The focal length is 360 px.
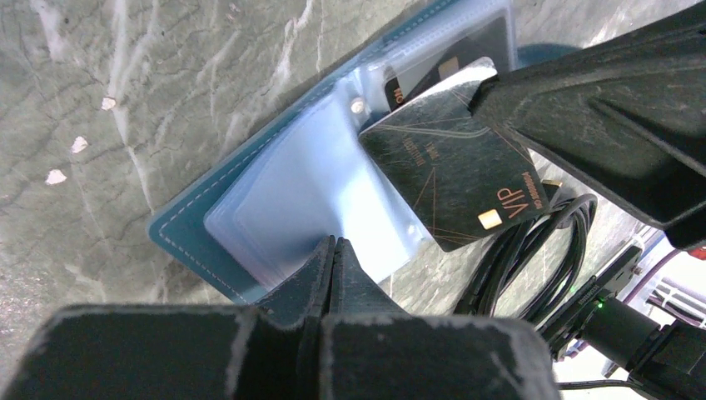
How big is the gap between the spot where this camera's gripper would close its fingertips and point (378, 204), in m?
0.025

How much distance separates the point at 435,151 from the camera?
5.54 inches

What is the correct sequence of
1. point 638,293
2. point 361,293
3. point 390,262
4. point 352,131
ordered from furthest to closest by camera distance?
point 638,293, point 390,262, point 352,131, point 361,293

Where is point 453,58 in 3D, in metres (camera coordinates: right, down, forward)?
(0.037, -0.053, 0.131)

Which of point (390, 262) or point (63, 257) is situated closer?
point (63, 257)

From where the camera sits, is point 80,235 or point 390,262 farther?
point 390,262

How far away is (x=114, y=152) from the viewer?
10.0cm

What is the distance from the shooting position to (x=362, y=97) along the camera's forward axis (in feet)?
0.422

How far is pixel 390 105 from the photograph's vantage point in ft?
0.437

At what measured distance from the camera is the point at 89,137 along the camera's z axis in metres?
0.095

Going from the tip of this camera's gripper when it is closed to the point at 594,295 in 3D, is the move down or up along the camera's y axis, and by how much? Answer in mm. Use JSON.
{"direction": "down", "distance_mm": 90}

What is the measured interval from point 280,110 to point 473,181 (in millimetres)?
82

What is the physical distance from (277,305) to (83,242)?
2.73 inches

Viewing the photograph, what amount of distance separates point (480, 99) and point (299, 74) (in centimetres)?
6.4

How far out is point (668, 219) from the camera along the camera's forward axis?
12.5 cm

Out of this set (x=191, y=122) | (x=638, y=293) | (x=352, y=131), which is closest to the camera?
(x=191, y=122)

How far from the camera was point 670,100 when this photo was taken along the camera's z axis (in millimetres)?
110

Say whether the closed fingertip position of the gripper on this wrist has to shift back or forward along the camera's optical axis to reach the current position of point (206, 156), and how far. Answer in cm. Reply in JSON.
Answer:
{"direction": "back", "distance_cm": 3.5}

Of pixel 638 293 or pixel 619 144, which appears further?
pixel 638 293

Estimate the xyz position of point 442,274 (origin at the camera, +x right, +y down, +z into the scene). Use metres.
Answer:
(0.056, 0.045, 0.223)

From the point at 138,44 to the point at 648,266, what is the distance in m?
0.642

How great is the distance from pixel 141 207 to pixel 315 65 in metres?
0.071

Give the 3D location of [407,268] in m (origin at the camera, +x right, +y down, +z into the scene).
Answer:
(0.031, 0.037, 0.200)

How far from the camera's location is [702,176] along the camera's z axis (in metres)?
0.118

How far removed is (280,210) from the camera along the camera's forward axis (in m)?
0.131

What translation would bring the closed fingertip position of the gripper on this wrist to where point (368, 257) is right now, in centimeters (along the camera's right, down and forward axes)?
(1.4, 0.8, 2.1)
